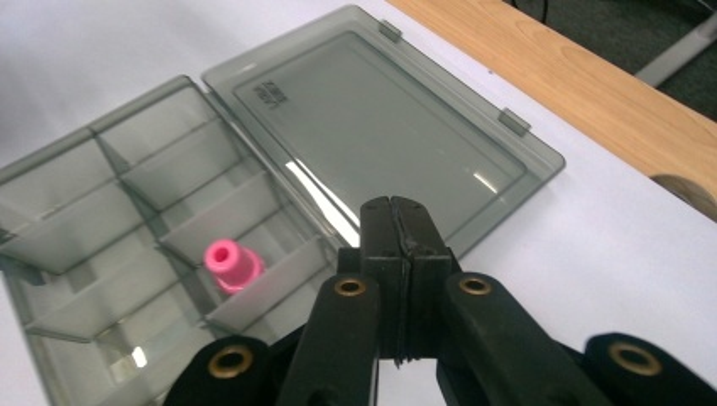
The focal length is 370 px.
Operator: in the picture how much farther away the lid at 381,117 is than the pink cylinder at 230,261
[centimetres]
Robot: 8.7 centimetres
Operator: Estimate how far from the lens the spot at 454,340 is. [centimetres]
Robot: 7.0 centimetres
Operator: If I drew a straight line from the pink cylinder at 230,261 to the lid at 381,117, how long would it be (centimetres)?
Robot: 14.7 centimetres
